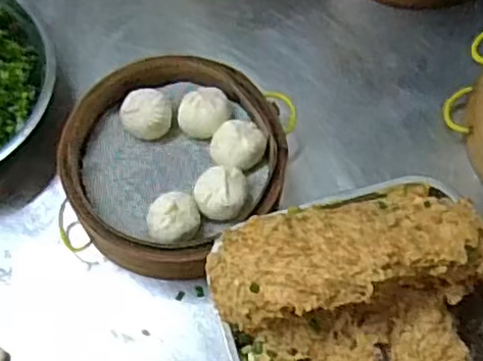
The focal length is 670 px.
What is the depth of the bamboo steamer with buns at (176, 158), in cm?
55.5
